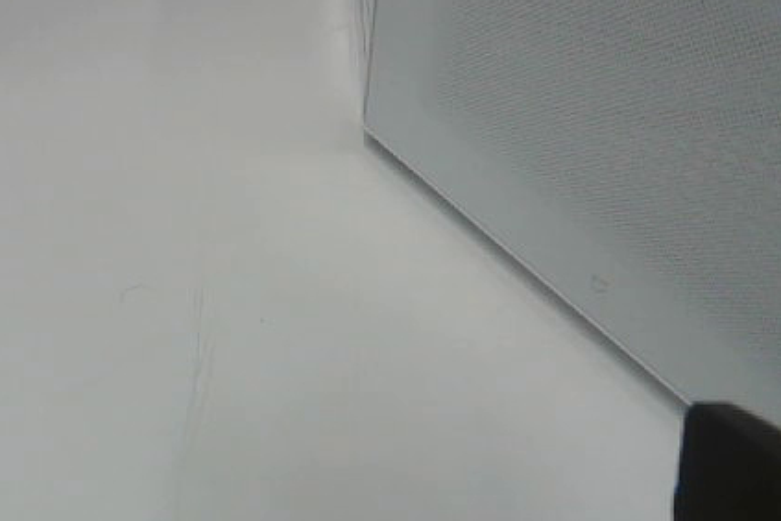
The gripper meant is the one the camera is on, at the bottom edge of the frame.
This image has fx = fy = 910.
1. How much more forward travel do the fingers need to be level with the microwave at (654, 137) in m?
0.259 metres
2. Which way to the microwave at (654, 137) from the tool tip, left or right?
right
